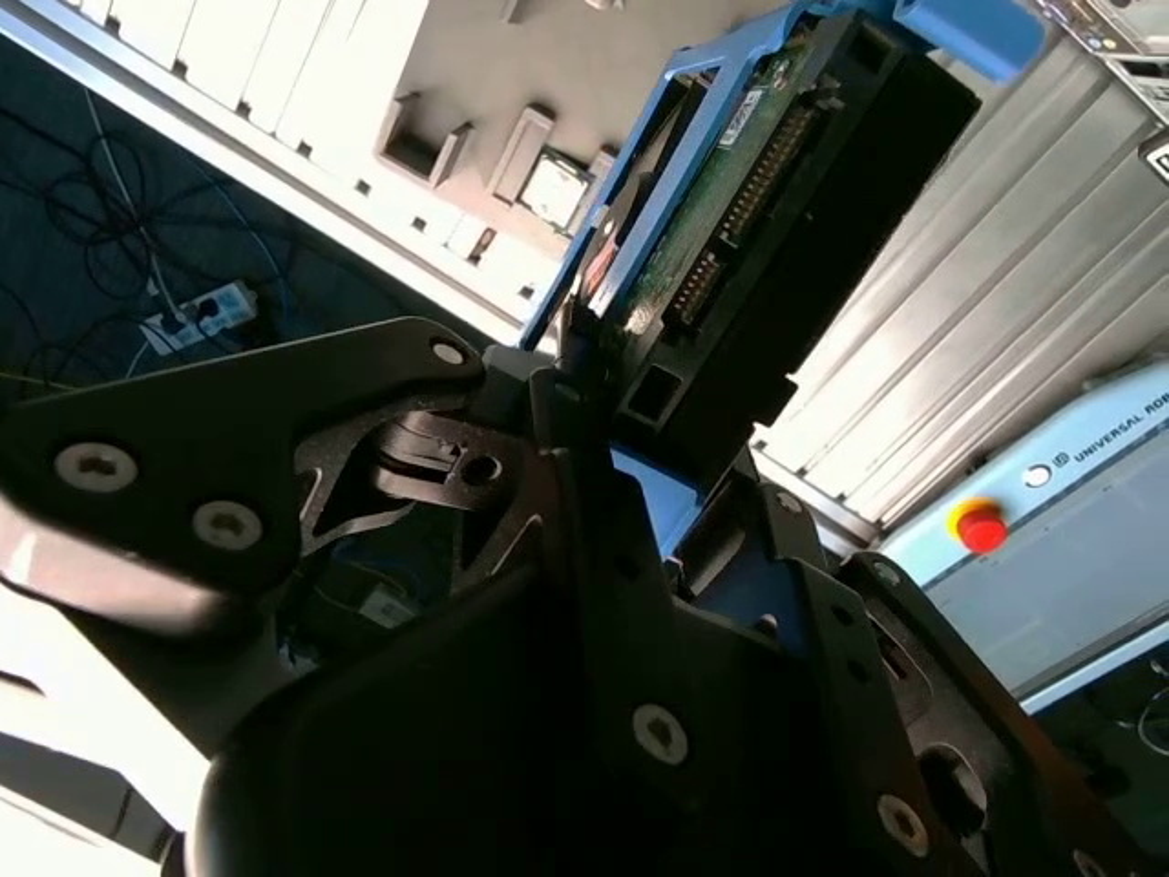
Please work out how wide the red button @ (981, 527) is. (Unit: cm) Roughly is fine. 3
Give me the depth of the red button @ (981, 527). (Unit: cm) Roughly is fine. 48
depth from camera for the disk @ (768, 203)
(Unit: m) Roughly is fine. 0.12
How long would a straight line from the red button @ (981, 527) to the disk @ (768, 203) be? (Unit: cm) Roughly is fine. 45
